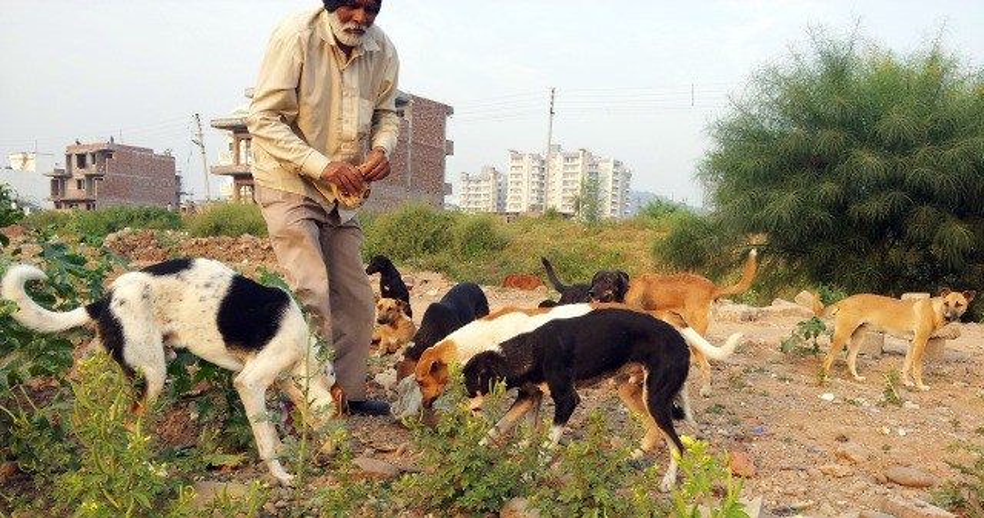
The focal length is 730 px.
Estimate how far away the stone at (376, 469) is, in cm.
354.7
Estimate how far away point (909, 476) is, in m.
4.121
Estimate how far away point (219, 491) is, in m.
3.162
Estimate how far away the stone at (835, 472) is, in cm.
431.2
